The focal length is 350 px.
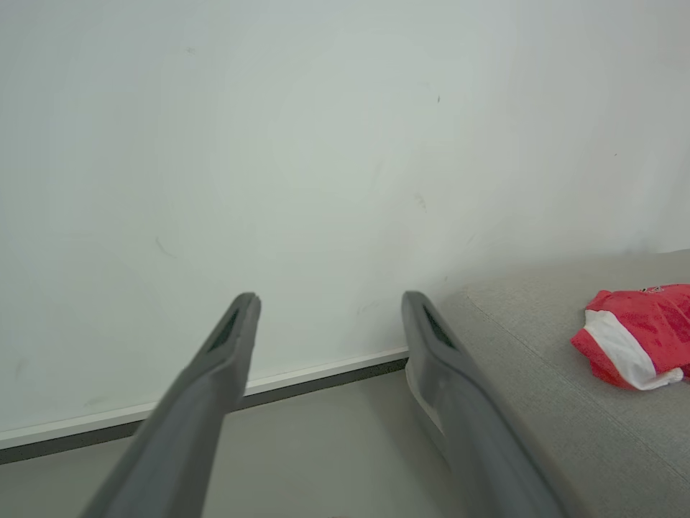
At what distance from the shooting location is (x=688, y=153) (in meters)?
0.99

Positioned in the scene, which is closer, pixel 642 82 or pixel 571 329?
pixel 571 329

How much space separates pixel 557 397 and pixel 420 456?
0.34m

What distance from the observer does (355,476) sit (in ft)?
2.02

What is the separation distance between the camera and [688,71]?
80.2 cm

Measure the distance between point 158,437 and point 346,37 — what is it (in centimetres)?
50.9

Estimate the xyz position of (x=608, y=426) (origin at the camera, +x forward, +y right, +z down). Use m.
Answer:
(0.403, 0.304, 0.193)

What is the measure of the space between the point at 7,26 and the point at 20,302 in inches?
12.46

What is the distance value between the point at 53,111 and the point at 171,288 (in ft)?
0.85

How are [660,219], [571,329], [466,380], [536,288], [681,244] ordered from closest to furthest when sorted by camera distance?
[466,380], [571,329], [536,288], [660,219], [681,244]

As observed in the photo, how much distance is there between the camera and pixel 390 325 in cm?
78.5

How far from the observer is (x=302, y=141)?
494 mm

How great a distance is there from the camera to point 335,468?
620 mm

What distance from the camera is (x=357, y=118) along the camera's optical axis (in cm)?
51.6

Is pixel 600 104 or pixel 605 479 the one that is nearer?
pixel 605 479

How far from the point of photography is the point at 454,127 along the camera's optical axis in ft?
1.98

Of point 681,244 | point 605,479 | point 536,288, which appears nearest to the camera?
point 605,479

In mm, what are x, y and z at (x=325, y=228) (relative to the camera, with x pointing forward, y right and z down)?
(580, -33, -50)

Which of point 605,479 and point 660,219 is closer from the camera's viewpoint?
point 605,479

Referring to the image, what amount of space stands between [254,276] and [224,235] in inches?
3.52

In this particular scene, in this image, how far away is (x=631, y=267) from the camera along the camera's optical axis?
27.02 inches

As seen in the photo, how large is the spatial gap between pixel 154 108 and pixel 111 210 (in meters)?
0.14

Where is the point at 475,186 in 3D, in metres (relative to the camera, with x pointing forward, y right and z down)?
(0.693, 0.249, -0.138)
